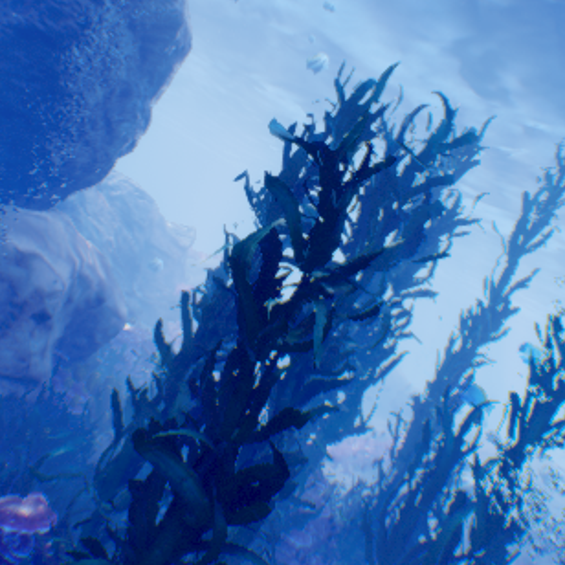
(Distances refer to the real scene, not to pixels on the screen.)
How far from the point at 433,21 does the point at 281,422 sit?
50.4ft

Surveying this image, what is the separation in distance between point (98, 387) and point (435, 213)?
24.6 feet

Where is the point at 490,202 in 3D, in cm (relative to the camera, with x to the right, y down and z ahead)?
(1091, -441, 3084)

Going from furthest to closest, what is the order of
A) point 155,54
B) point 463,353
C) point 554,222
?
point 554,222, point 463,353, point 155,54

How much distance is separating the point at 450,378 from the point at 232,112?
3888 centimetres

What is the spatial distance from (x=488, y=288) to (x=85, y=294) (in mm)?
6708

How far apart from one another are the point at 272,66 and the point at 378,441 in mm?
17707

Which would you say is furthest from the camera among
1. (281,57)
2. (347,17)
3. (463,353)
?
(281,57)

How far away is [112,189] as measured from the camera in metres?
19.0

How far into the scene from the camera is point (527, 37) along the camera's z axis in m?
14.4

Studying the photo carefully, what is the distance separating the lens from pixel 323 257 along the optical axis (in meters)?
3.68

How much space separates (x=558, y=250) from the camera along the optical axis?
32810mm

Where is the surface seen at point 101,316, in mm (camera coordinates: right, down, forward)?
(-3052, 485, 10075)

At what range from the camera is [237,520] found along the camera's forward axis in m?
3.64

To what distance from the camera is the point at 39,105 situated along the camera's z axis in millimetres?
8585

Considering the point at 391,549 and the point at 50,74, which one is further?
the point at 50,74

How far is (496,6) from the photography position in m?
13.7

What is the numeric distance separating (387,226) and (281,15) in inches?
690

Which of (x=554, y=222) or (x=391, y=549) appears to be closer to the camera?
(x=391, y=549)

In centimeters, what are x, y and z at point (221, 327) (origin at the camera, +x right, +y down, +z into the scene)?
(-59, 37, 572)

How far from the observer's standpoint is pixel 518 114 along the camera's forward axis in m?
19.0

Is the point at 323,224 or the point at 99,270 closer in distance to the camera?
the point at 323,224

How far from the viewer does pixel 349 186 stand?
11.9 feet
